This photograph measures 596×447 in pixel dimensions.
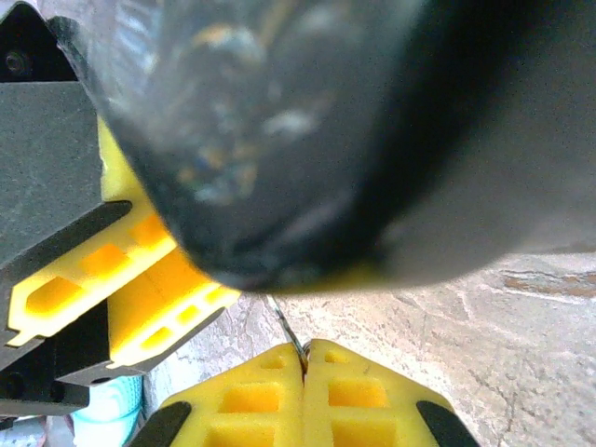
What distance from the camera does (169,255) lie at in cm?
11.5

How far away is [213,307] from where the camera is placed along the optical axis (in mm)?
121

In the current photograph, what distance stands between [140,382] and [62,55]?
22.7 centimetres

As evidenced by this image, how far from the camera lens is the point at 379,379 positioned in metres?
0.071

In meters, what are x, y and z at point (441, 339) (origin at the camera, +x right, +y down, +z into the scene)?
(0.039, 0.031, 0.098)

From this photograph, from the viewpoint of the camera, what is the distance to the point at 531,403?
8.1 centimetres

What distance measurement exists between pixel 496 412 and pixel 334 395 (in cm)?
4.5

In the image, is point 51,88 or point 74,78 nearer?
point 51,88

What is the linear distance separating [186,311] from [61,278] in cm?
4.5

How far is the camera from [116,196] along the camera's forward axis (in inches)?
2.66

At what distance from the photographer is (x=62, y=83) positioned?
8.4 cm

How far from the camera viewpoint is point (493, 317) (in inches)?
3.46

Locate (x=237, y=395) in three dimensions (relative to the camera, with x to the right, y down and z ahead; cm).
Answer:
(-1.2, 3.4, 7.2)

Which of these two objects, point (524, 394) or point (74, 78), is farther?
point (74, 78)

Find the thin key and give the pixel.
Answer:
(287, 328)

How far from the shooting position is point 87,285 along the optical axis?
0.077 meters

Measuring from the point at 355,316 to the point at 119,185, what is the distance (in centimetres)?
8.4

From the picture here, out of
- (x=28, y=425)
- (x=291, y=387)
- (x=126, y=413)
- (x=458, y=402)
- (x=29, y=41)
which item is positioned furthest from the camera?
(x=28, y=425)
